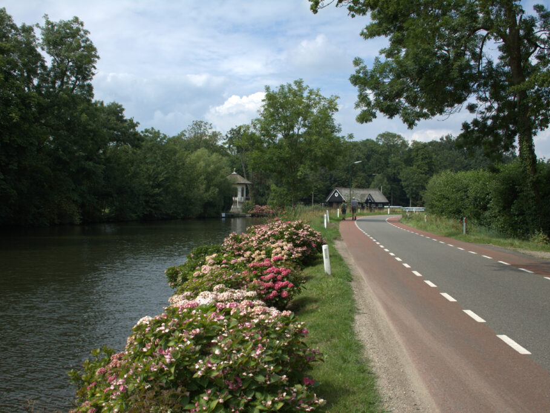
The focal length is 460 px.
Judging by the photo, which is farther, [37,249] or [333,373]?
[37,249]

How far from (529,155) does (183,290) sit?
17.2m

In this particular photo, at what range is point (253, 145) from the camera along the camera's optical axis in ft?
127

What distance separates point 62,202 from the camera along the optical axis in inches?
1795

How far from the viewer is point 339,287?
10.1 meters

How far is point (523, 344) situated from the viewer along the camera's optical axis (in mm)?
6153

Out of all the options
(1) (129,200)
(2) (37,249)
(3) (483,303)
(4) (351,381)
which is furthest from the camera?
(1) (129,200)

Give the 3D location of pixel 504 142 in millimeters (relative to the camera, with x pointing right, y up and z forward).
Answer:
(10447, 2901, 21184)

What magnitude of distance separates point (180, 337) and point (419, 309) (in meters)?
5.67

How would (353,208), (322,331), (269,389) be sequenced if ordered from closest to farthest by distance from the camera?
1. (269,389)
2. (322,331)
3. (353,208)

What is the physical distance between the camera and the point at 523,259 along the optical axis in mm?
15266

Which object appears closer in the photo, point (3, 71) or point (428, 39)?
point (428, 39)

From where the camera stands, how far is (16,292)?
13164 millimetres

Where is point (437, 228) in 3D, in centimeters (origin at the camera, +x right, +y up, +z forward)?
(1063, -145, 3053)

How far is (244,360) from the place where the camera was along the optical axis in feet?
12.2

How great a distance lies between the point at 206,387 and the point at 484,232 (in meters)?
23.9

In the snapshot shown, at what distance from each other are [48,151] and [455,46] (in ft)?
126

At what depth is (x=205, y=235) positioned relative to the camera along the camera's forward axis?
35050 millimetres

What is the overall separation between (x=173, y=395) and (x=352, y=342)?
10.5 ft

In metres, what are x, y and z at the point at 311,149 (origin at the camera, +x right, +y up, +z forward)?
(3.02, 4.69, 38.09)

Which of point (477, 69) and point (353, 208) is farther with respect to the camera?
point (353, 208)

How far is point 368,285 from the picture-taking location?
10878 mm

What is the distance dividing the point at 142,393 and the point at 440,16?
1442 centimetres
